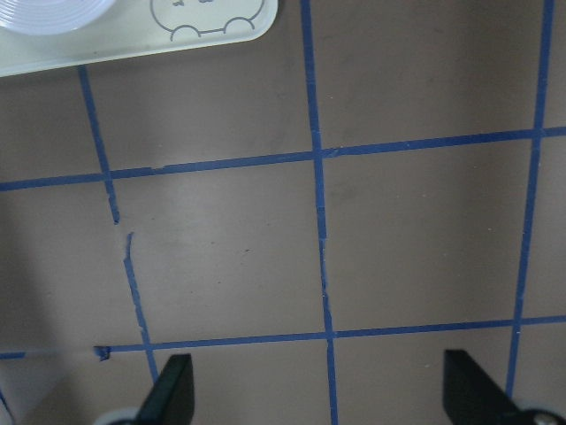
What depth would a depth sensor at the camera report for the spot at (266, 148)? Use inches.
18.2 inches
How far away from the viewer does the spot at (154, 146) sit? Use inches.
18.4 inches
Camera distance of the spot at (248, 47)? Use inches.
16.8 inches
